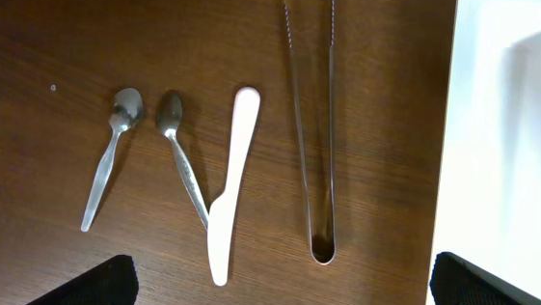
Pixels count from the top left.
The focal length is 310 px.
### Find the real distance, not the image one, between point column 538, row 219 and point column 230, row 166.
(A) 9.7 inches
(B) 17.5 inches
(A) 9.7 inches

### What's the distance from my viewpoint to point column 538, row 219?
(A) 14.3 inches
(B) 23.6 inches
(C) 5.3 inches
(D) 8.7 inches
(D) 8.7 inches

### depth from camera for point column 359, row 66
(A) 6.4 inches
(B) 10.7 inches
(B) 10.7 inches

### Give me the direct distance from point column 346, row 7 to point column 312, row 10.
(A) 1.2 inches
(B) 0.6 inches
(A) 1.2 inches

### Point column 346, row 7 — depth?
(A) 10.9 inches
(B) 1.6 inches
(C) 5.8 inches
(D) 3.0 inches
(A) 10.9 inches

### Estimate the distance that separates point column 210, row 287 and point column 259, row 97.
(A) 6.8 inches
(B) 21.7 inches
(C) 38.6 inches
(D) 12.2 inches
(A) 6.8 inches

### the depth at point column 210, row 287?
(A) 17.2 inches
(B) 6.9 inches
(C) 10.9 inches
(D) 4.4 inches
(C) 10.9 inches

